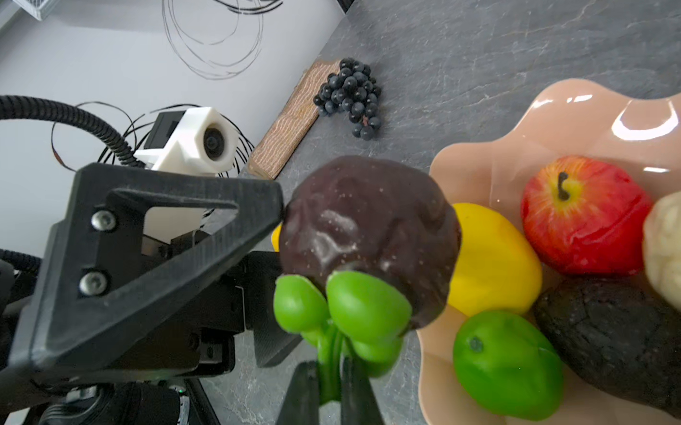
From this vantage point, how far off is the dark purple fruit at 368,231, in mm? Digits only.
86
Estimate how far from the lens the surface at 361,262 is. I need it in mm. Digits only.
85
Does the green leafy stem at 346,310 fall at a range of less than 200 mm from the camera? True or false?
true
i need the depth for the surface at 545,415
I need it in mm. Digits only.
173
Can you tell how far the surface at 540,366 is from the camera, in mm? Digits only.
168
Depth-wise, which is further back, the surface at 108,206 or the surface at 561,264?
surface at 561,264
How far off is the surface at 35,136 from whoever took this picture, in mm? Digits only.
468
